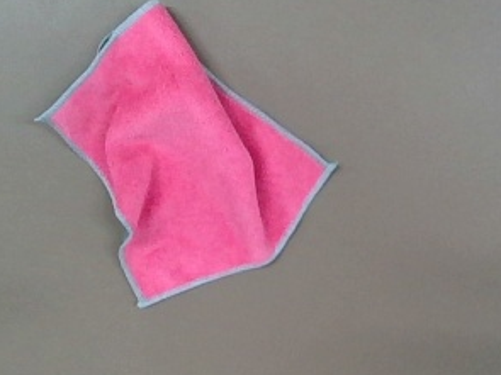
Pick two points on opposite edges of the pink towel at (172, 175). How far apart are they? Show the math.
Actual span ≈ 22.4 cm
Edges: (73, 84), (267, 262)
Span in pixels = √((267 − 73)² + (262 − 84)²) = 263 px
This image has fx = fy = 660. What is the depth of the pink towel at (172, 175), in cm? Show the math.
Distance = focal length × actual span ÷ span in pixels = 660 × 22.4 ÷ 263 = 56.2 cm
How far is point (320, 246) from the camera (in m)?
0.592
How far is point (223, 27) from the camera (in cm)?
55.2
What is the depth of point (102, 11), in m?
0.548
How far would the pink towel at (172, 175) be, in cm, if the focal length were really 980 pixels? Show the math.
Distance = focal length × actual span ÷ span in pixels = 980 × 22.4 ÷ 263 = 83.5 cm
